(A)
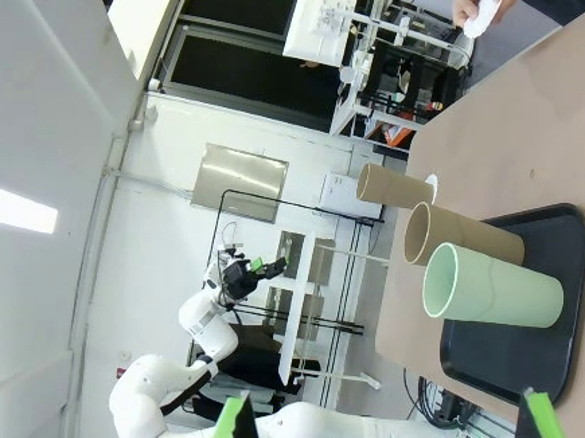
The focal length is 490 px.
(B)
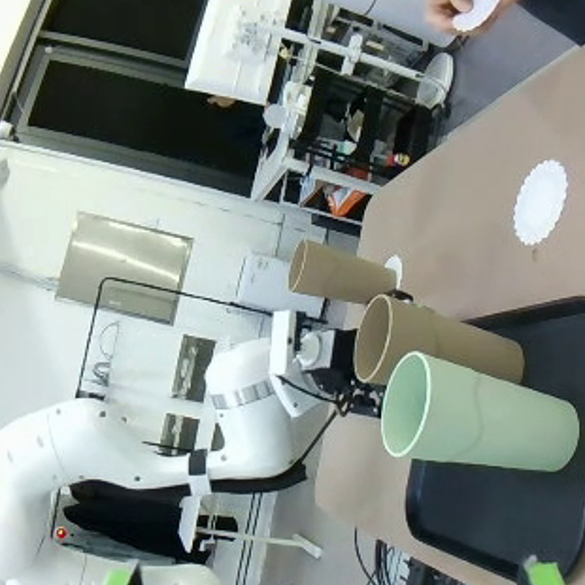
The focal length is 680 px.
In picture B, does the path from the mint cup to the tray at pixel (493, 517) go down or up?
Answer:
down
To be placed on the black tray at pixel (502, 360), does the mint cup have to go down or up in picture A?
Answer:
down
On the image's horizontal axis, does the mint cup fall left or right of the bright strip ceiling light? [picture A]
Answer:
right
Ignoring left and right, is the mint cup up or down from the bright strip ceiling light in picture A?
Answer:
down
